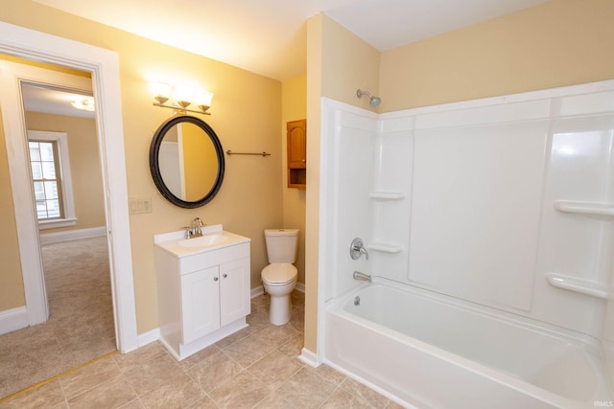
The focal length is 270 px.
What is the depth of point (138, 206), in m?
2.109
